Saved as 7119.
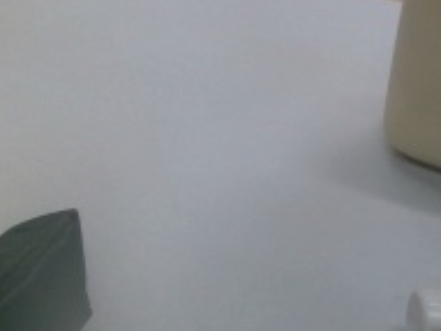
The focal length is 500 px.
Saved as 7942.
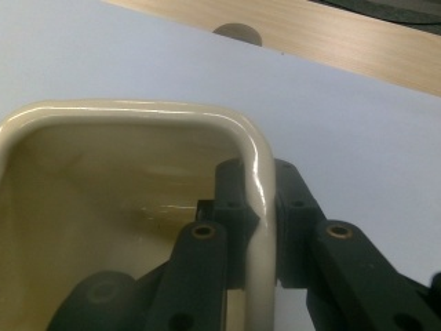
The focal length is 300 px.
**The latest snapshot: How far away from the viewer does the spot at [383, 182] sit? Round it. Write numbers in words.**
Twenty centimetres.

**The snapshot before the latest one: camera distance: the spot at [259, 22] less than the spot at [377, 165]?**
No.

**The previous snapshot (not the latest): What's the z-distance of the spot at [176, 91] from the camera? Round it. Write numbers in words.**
Thirty centimetres.

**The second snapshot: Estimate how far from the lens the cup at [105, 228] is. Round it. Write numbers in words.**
Fifteen centimetres.

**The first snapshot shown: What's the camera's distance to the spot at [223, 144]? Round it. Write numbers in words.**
Twenty-five centimetres.

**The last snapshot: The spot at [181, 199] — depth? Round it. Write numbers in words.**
Seventeen centimetres.

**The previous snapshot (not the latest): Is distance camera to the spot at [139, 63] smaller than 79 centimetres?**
Yes.

